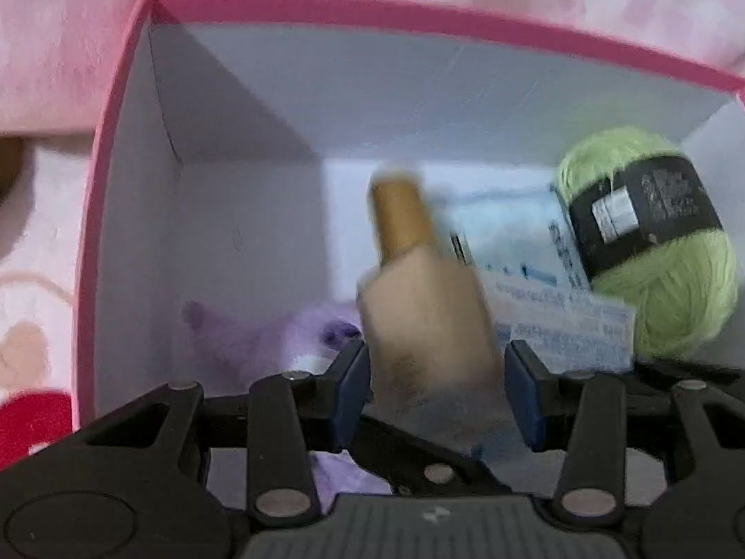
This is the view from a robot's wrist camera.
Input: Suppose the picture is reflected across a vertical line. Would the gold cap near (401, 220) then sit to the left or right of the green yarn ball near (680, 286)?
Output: right
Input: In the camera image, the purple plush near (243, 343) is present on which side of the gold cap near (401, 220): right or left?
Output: left
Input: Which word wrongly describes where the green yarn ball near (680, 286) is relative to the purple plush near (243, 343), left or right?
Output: left
